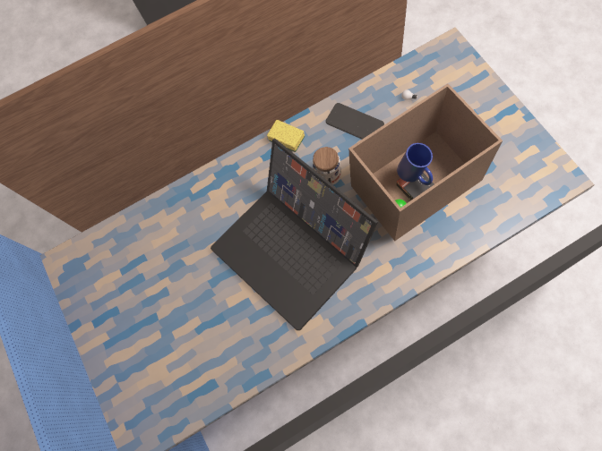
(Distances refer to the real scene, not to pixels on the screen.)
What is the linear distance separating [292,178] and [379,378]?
2.158 feet

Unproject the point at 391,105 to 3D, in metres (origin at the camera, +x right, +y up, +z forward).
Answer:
(0.266, 0.355, 1.467)

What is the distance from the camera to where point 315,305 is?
1.28 m

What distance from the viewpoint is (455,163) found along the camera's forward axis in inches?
54.25

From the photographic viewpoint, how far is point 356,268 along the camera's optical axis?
4.289 ft

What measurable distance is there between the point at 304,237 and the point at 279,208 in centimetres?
11.3

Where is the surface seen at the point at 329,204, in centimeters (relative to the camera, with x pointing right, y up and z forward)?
(7.0, 5.2, 122.7)

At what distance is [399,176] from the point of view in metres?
1.39

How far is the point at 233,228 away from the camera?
1383mm

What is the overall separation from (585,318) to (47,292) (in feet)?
5.90

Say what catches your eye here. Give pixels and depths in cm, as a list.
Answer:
- mug [418, 158]: 133.1 cm
- jar [327, 164]: 131.3 cm
- laptop [296, 239]: 134.9 cm
- phone [353, 121]: 145.5 cm

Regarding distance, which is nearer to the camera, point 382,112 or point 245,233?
point 245,233

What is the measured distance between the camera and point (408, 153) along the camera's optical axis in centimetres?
131.4

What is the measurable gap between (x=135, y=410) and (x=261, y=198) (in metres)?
0.62

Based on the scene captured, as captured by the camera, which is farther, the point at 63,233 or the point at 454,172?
the point at 63,233

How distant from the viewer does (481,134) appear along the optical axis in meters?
1.21

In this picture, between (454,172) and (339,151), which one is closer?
(454,172)

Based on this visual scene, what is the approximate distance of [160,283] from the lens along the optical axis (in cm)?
136.8
